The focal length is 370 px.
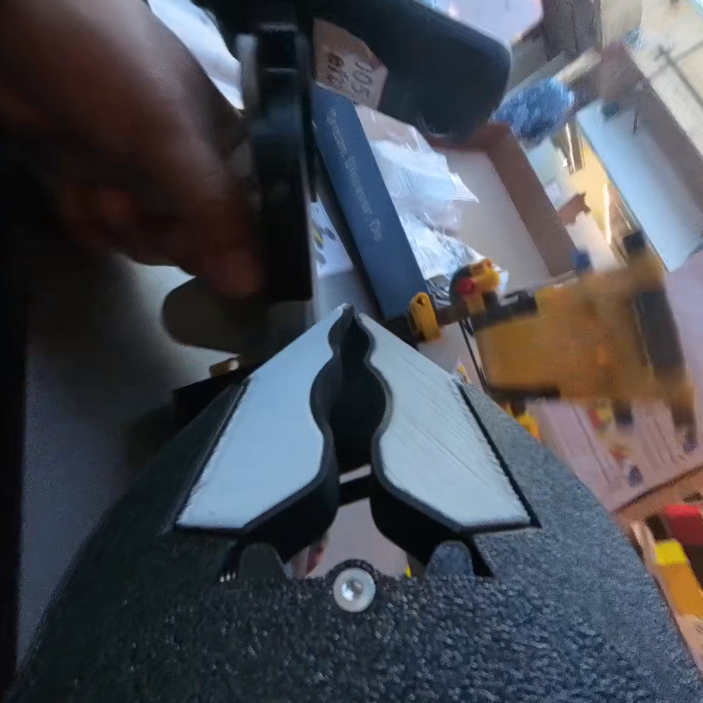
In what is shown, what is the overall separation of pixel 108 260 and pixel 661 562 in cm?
226.9

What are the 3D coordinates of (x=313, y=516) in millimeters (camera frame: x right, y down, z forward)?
(-7, 31, 70)

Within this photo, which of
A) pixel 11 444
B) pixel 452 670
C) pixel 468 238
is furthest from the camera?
pixel 468 238

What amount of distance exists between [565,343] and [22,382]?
0.209 meters

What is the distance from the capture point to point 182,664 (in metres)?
0.045

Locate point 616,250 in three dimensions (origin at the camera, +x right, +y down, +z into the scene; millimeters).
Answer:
(3239, -1232, 4466)

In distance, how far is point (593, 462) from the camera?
54.0 cm

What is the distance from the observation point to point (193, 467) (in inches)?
2.92

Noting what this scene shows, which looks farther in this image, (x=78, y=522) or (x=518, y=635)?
(x=78, y=522)

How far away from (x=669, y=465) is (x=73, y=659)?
72.7 cm

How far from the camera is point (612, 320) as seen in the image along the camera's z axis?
5.56 inches

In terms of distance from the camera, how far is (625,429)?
0.540 m

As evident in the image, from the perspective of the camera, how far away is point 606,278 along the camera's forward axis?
138 mm

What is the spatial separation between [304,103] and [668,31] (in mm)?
7271

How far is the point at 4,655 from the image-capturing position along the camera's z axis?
10.9cm

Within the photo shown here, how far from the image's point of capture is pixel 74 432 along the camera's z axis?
0.142m

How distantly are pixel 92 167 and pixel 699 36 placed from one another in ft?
23.927

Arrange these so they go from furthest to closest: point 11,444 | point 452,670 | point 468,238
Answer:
point 468,238, point 11,444, point 452,670

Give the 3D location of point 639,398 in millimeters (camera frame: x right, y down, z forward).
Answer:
(110, 18, 139)

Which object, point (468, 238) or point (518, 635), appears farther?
point (468, 238)

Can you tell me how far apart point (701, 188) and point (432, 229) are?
6.475 meters

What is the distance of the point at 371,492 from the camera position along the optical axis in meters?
0.078
